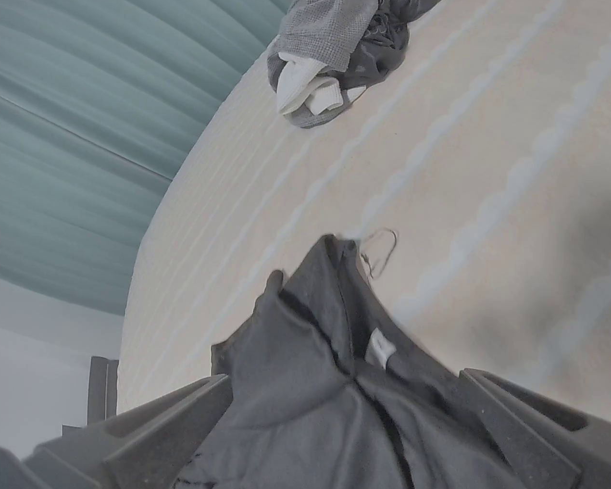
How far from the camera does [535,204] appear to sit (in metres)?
0.104

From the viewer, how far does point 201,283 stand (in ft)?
1.322

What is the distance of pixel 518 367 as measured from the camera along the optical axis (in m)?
0.087

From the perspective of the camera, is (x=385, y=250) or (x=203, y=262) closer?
(x=385, y=250)

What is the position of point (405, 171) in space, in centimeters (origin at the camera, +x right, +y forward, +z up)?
(7.7, 18.1, 5.7)

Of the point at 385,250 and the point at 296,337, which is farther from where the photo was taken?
the point at 296,337

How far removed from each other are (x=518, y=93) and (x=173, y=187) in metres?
1.278

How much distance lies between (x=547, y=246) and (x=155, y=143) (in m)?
1.684

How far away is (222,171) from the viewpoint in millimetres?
544

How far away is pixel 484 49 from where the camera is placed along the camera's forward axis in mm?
156

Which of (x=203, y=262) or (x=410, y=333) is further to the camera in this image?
(x=203, y=262)

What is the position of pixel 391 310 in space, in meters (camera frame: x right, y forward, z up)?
(0.055, 0.152, -0.043)

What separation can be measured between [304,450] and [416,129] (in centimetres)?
27.1

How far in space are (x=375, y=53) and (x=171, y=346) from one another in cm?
56.1

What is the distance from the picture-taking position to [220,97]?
123.9 cm

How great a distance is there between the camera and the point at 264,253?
0.287m

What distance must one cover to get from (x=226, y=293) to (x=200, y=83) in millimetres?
1326

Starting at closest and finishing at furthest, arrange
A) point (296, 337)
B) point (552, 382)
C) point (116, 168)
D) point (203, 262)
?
point (552, 382) → point (296, 337) → point (203, 262) → point (116, 168)

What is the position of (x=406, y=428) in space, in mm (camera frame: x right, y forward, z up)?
(53, 110, -102)

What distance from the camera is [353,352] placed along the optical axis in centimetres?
15.6

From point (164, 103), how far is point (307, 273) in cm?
147.8

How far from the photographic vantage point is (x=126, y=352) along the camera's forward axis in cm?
86.1

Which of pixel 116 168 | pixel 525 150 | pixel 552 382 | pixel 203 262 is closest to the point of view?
pixel 552 382
